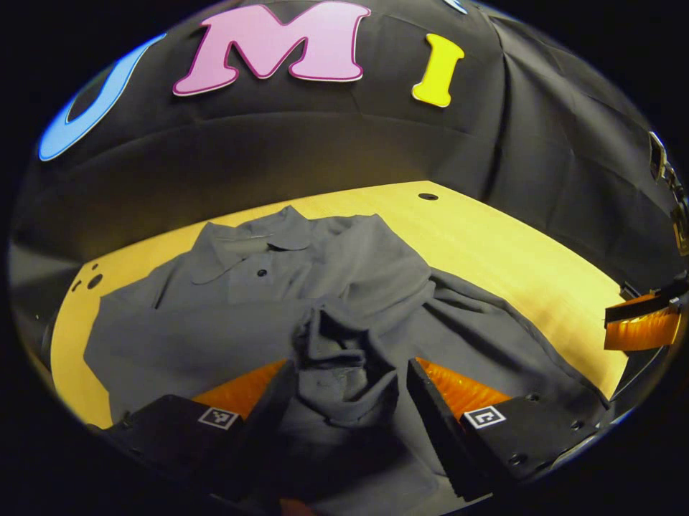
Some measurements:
Camera distance of point (215, 381)?
Answer: roughly 14.5 cm
Given 83 cm, is point (516, 234) nearer the camera than that?
Answer: yes
Find the depth of point (216, 158).
Answer: roughly 34.3 cm
depth from camera for point (367, 97)
Answer: roughly 36.6 cm
